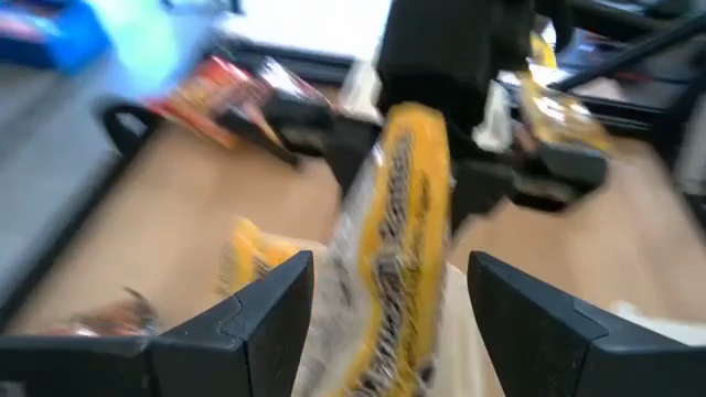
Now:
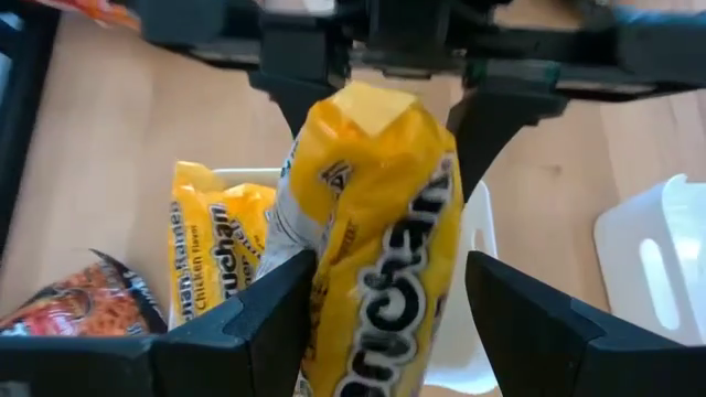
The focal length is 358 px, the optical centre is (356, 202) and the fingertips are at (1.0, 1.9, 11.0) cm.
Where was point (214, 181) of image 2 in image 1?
[261, 242]
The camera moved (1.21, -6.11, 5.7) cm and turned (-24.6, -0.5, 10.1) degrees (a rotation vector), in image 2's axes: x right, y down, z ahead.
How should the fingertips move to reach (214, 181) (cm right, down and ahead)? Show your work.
In image 1: (261, 242)
Lens distortion: small
With the camera's turn undone = (261, 242) rotated by (24.6, 0.5, -10.1) degrees = (256, 102)
Shift in y = 102 - 181 = -79 px
Pixels from centre = 102 - 202 = -100 px
Depth = (focal length * move down - pixels from centre * move ahead) / shift = (358 * (-6.11) - (-100) * 5.7) / (-79) = (-2187.38 - (-570)) / (-79) = -1617.38 / (-79) = 20.5 cm
Right of the camera = (x - centre x) * depth / focal length = (214 - 356) * 20.5 / 358 = -8.1 cm
Down from the camera = (y - centre y) * depth / focal length = (181 - 202) * 20.5 / 358 = -1.2 cm
From the fingertips = (right, down, depth) - fingertips = (-8.1, -1.2, 20.5) - (1.0, 1.9, 11.0) = (-9.1, -3.1, 9.5) cm
Between the fingers? no
